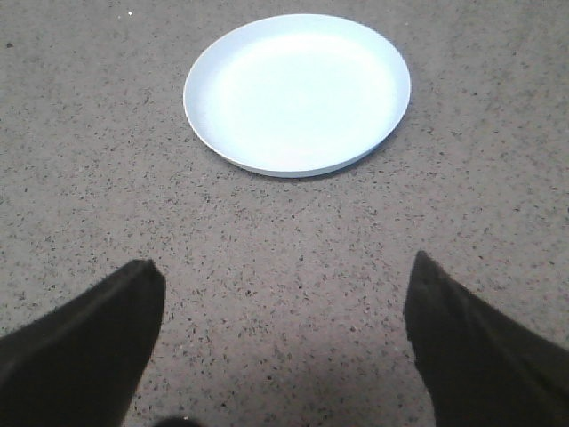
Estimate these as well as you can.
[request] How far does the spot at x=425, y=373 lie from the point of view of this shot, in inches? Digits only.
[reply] 3.9
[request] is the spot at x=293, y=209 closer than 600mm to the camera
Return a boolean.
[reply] true
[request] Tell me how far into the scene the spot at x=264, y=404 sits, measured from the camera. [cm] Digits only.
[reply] 24.1
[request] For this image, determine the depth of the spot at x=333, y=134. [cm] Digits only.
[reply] 34.8
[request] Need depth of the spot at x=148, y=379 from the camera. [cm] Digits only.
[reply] 25.3
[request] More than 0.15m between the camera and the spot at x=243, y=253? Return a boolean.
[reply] true
